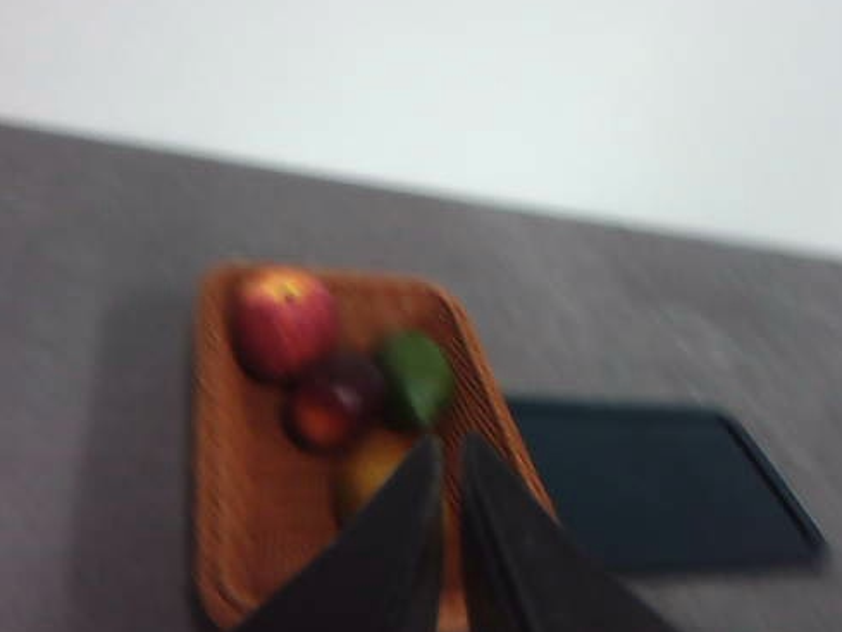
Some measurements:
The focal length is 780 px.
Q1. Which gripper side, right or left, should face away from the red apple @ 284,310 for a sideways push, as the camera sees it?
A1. right

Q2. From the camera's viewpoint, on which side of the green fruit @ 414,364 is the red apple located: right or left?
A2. left

